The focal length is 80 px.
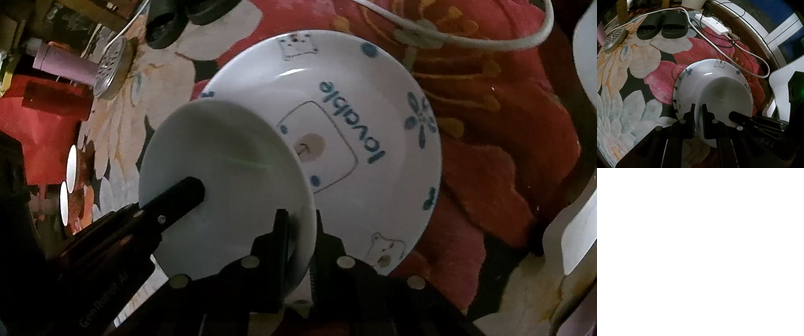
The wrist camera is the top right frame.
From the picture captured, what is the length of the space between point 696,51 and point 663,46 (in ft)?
0.361

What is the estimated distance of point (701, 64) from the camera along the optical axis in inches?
6.69

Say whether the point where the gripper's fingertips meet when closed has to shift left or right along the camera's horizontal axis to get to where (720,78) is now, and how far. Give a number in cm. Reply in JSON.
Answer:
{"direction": "right", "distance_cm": 3.1}

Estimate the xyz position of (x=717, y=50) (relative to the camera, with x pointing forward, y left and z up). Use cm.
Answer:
(27.1, -6.3, 13.3)

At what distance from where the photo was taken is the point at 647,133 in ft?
0.442

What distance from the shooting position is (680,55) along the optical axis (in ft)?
0.717

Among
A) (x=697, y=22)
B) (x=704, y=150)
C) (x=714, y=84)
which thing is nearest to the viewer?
(x=714, y=84)

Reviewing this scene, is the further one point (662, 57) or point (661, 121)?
point (662, 57)

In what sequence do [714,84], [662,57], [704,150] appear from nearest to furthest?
[714,84] < [704,150] < [662,57]

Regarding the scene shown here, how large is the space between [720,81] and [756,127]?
9.0 cm

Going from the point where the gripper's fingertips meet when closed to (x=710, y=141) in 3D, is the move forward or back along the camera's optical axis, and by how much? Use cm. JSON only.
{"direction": "back", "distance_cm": 4.6}

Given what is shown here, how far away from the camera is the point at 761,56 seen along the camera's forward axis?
34.3cm

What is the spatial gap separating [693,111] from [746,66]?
0.321 metres

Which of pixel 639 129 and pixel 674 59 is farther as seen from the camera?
pixel 674 59

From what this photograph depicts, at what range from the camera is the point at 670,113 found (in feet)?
0.553

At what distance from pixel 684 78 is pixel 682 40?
0.560 ft

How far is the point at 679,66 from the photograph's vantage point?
20.8 cm

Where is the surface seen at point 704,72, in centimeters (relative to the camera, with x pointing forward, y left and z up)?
(18.8, -1.0, 3.2)

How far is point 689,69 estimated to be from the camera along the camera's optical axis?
0.152 m

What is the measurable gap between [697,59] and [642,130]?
0.250 meters

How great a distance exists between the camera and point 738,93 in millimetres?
132

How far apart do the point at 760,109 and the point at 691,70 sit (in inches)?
12.81

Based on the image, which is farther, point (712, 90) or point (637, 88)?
point (637, 88)

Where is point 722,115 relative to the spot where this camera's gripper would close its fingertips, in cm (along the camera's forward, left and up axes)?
(0.9, -4.3, -2.1)

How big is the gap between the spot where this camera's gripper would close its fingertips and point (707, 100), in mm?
16

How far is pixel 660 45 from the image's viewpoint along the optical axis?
0.208 meters

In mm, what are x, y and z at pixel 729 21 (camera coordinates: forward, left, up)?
(368, -193, 424)
